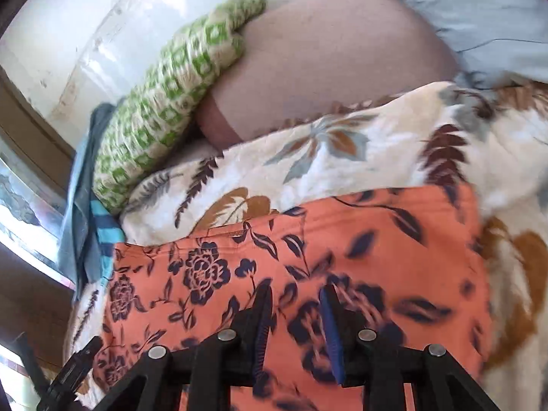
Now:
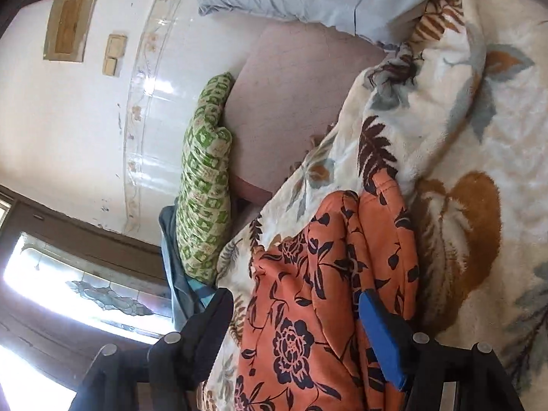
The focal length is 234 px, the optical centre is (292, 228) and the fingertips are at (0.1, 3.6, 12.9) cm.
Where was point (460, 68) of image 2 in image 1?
out of view
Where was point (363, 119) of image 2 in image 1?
[438, 121]
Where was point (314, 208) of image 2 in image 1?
[326, 178]
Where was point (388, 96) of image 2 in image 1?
[468, 119]
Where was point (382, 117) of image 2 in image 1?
[465, 134]
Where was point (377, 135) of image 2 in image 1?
[457, 146]
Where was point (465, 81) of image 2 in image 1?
out of view
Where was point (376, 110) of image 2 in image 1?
[457, 123]
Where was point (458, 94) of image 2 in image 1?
[546, 168]
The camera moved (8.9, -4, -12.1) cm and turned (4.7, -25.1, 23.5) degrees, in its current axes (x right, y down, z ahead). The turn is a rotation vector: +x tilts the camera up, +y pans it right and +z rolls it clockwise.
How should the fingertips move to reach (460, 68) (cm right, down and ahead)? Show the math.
In image 1: out of view, so can't triangulate
Depth ≈ 13.5 cm
Right of the camera ≈ 15.5 cm
Down from the camera ≈ -14.8 cm
Offset = (right, down, depth) − fingertips = (15.5, -14.8, 13.5) − (0.1, 3.6, 12.9) = (15.4, -18.4, 0.6) cm
Between the fingers? no
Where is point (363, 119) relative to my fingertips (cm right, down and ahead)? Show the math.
In image 1: (438, 121)
Lens distortion: too large to triangulate
Depth ≈ 25.4 cm
Right of the camera ≈ 8.5 cm
Down from the camera ≈ -13.3 cm
Offset = (right, down, depth) − fingertips = (8.5, -13.3, 25.4) − (0.1, 3.6, 12.9) = (8.4, -16.9, 12.5) cm
Between the fingers? no
